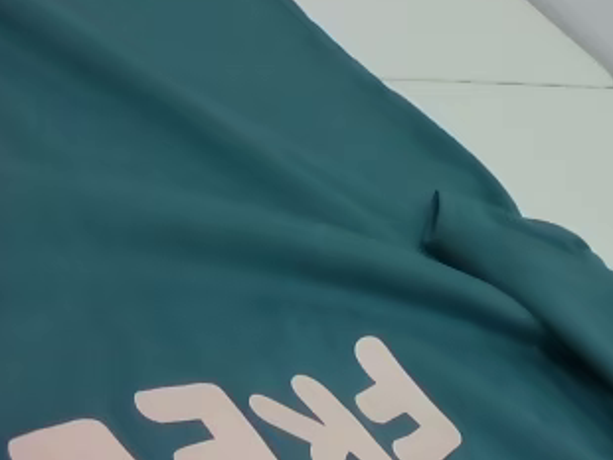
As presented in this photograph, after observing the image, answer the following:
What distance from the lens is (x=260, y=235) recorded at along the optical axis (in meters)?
0.404

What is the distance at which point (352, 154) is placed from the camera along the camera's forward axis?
1.661ft

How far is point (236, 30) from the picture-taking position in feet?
1.800

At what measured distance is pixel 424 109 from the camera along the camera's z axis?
601 mm

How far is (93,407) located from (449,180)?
0.258m

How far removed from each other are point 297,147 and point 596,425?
0.159 metres

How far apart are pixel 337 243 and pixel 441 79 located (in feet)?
0.833

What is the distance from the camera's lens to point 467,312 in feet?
1.433

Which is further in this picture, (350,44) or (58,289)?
(350,44)

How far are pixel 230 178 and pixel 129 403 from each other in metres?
0.132

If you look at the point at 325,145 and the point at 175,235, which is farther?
the point at 325,145

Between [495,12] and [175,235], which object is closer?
[175,235]

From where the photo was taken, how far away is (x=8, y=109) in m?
0.403

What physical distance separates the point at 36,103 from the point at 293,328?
118mm

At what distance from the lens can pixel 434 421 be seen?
38.4cm

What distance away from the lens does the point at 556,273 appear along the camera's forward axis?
0.464m

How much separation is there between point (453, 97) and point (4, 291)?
0.360 metres

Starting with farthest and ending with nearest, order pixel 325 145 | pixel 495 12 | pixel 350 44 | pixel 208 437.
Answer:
pixel 495 12 > pixel 350 44 > pixel 325 145 > pixel 208 437

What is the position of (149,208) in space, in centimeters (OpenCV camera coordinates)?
(-4.9, -0.7, 38.4)

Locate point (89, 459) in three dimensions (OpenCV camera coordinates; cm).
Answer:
(-5.2, 5.5, 29.8)

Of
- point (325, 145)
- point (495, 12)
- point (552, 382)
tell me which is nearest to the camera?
point (552, 382)

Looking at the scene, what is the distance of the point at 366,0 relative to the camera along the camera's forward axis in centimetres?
69.1

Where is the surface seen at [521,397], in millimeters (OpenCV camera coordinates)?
(75, 59, 420)
